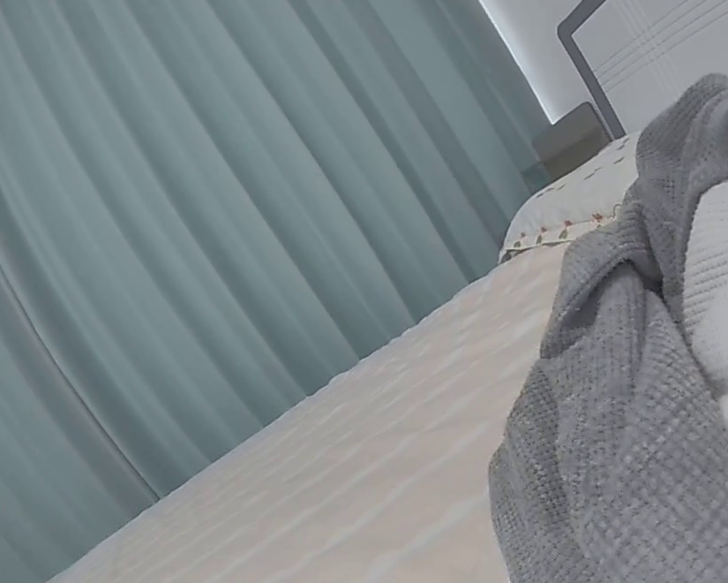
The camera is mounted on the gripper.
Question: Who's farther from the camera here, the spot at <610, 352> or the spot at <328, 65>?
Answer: spot at <328, 65>

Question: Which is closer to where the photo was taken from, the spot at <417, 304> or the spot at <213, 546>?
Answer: spot at <213, 546>

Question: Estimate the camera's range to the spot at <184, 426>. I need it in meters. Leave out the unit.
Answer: 1.36

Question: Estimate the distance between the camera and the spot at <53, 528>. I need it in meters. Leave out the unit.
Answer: 1.34

